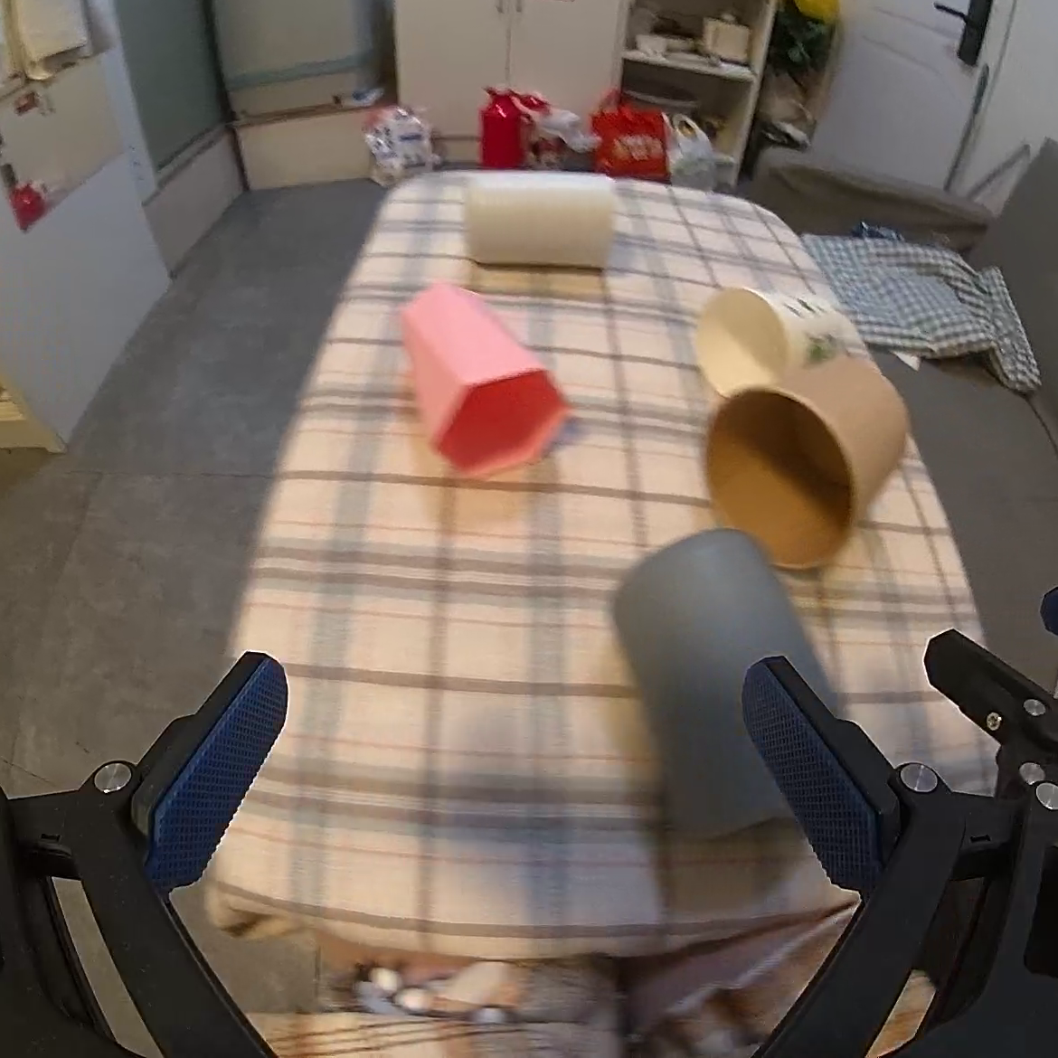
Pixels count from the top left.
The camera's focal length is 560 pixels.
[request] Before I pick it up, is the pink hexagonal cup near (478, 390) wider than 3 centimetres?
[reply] yes
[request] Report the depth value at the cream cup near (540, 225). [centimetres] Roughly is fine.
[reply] about 34 centimetres
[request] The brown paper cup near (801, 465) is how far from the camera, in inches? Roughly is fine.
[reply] about 11 inches
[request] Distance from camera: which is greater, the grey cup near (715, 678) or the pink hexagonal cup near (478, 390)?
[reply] the pink hexagonal cup
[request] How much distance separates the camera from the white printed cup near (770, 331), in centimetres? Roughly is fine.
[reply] about 27 centimetres
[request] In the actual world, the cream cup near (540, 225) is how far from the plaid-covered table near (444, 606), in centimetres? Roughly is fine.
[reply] about 26 centimetres
